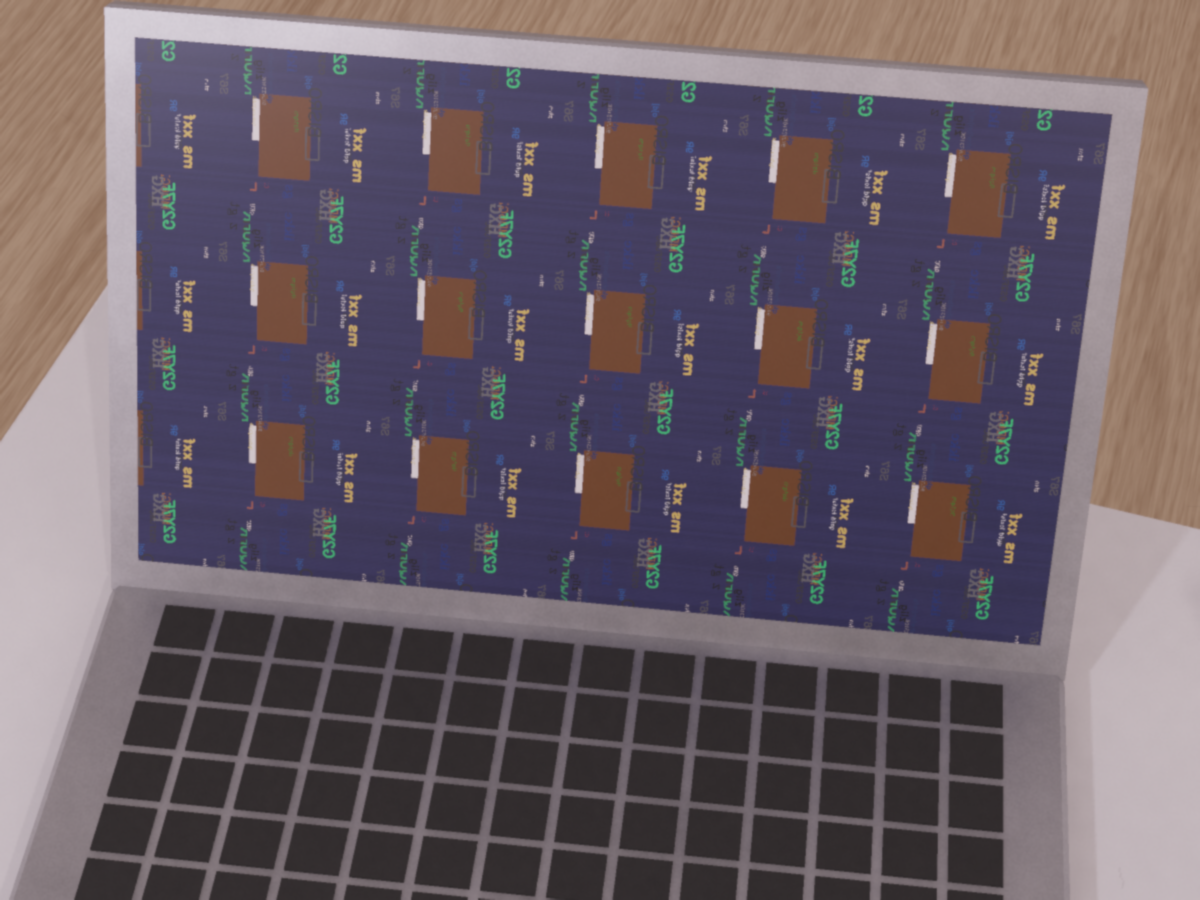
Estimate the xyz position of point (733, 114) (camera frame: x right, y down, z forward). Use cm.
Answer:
(3.9, -9.7, 68.4)

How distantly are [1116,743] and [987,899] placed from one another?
82mm

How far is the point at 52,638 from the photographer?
0.755 meters

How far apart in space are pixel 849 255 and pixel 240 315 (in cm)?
18.5

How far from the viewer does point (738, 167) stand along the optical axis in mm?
689

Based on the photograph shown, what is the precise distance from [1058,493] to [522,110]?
197 mm

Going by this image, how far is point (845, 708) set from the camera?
0.723 meters

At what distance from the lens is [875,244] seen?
0.693 m

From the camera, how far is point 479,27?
2.532 metres

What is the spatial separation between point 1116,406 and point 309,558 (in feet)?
4.979

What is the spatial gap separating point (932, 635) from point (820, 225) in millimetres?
135

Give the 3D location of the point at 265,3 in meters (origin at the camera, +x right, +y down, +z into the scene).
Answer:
(-0.361, -0.482, 2.557)

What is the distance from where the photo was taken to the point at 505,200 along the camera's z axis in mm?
699

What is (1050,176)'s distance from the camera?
681 mm

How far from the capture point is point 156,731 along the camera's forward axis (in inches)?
28.12

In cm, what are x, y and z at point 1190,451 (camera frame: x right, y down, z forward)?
(52.7, 0.1, 211.5)

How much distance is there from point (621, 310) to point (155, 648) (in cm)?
18.0

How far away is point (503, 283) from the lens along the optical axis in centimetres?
70.8
